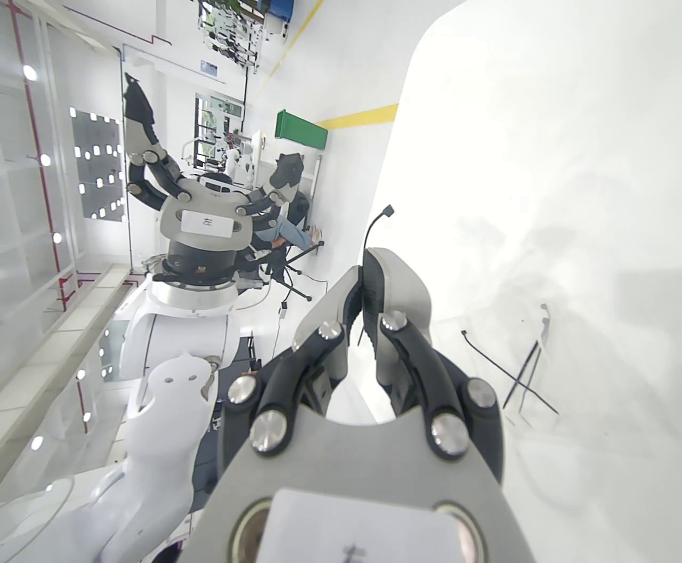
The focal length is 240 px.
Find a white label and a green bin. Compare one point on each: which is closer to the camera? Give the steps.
White label: at (306, 527), depth ≈ 4.3 cm
Green bin: at (292, 128), depth ≈ 222.1 cm
Comparison: 4.3 < 222.1
Answer: white label
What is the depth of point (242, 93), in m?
5.701
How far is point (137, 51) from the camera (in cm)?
492.0
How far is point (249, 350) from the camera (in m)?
4.742
